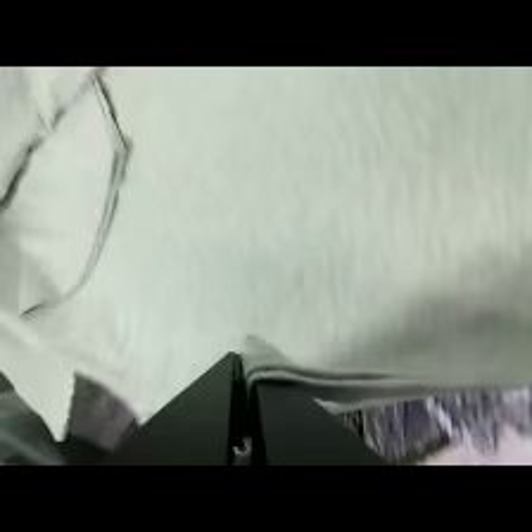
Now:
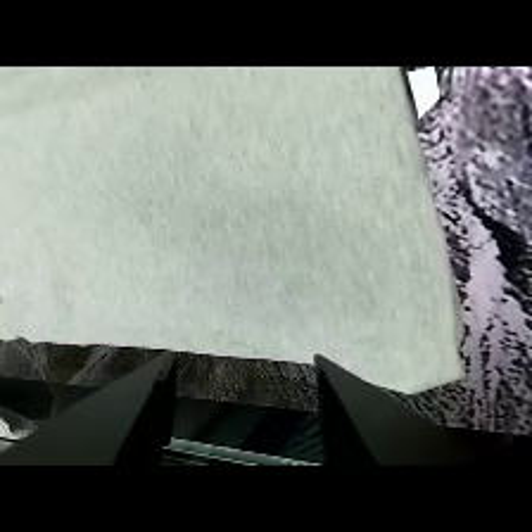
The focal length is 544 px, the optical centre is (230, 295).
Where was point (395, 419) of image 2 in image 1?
on the gripper
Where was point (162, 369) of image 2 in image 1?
on the gripper
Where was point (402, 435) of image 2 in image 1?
on the gripper
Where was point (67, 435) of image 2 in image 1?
on the gripper
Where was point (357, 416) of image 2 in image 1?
on the gripper
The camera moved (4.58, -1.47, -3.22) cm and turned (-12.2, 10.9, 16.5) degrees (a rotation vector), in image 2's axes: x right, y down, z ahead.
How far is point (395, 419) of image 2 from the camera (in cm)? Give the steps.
Match in image 1: it moves with the camera, so can't triangulate
Estimated depth ≈ 14.2 cm
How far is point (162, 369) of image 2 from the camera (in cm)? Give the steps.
Match in image 1: it moves with the camera, so can't triangulate
Estimated depth ≈ 17.2 cm
